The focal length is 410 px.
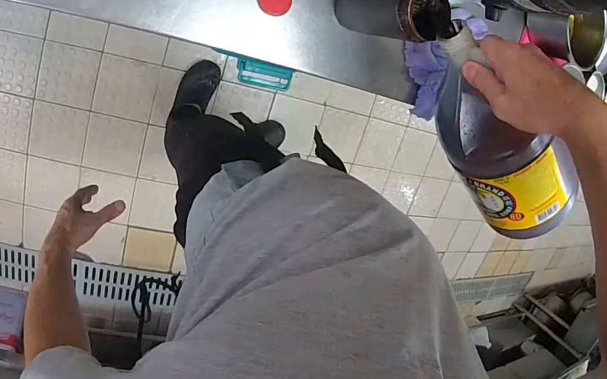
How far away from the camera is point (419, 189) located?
186.0 centimetres

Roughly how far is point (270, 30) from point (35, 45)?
3.284 feet

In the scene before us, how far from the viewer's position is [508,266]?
2484mm

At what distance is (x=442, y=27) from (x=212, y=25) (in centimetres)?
26.7

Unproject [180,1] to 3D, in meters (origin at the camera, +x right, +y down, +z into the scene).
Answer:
(-0.142, -0.216, 0.419)

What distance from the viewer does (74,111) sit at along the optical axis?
1.15m

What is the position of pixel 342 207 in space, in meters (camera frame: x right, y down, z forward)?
(0.039, 0.018, 0.402)

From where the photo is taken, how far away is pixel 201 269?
0.39 metres

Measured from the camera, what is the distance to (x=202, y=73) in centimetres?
119.3

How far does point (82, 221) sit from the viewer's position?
0.58m

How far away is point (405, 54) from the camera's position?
0.56m

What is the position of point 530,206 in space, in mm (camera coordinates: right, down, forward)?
(266, 30, 424)

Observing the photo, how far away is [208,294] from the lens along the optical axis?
0.35 m

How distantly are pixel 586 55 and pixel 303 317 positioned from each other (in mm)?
766

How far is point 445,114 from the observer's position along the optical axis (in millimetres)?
414
